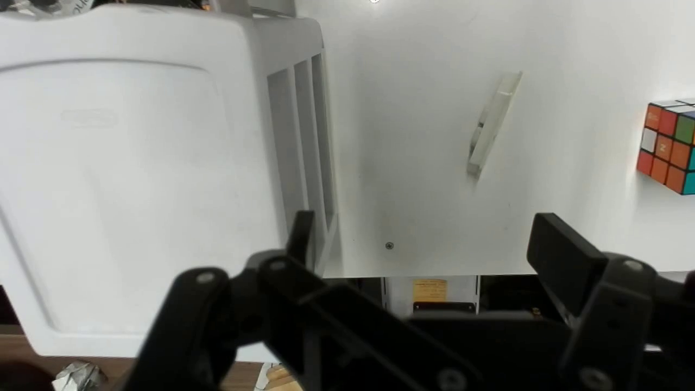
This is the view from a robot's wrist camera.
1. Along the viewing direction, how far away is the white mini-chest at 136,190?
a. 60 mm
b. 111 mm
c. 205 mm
c.
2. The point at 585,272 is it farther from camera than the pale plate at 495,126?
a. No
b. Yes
a.
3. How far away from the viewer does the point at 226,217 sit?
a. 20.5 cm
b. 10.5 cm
a.
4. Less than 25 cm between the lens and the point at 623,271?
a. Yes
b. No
a.
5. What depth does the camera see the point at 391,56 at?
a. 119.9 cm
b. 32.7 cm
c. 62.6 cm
b.
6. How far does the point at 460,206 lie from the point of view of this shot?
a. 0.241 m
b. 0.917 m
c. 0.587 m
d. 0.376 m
d.
